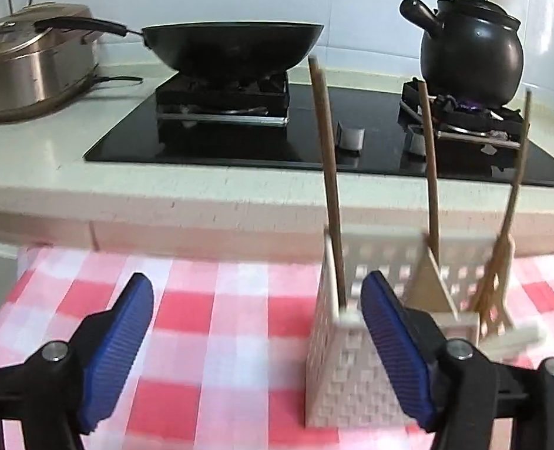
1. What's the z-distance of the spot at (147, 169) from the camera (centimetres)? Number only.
40.3
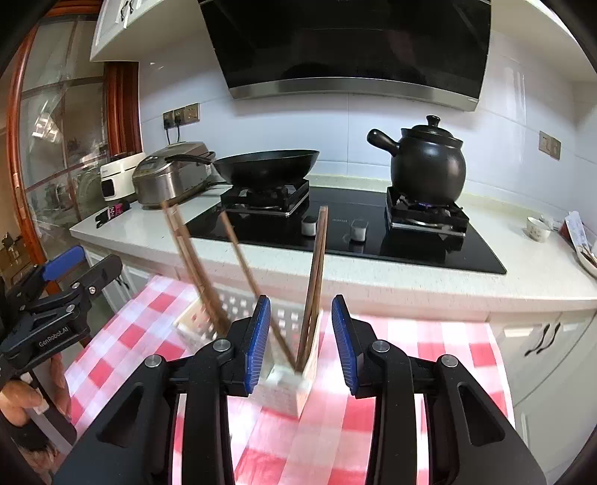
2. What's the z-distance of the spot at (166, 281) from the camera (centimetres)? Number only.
51.8
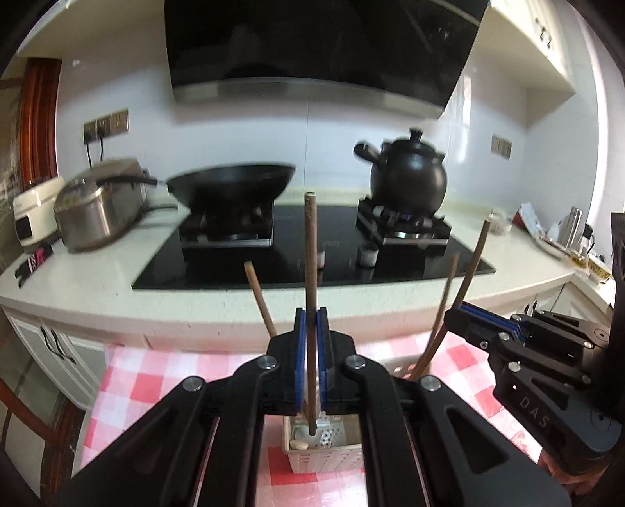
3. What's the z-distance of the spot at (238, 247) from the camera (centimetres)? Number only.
49.5
